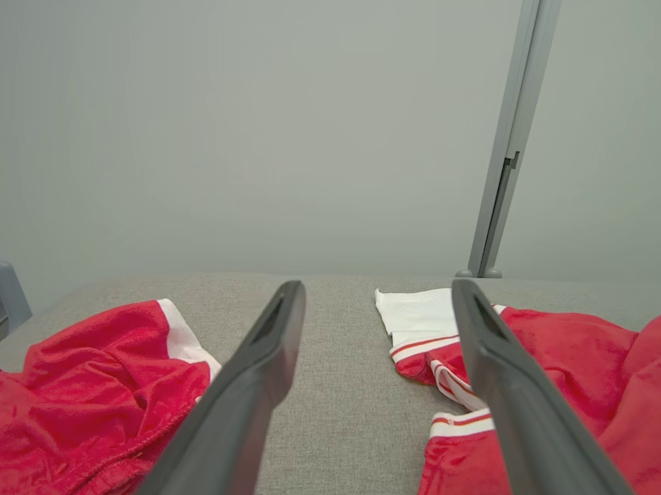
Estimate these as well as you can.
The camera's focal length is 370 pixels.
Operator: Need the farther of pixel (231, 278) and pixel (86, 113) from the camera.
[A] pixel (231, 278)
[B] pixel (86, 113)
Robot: B
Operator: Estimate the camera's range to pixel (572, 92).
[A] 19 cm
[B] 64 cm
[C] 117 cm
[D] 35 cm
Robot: B
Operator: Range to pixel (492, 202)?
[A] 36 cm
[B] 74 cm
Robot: B
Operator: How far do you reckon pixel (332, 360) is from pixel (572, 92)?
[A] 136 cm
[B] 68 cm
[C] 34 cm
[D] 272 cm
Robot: B
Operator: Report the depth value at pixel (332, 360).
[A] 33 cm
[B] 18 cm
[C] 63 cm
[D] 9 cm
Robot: A
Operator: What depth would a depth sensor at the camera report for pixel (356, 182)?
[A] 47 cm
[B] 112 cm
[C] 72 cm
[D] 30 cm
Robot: C
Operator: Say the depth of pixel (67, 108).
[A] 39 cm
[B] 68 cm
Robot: B
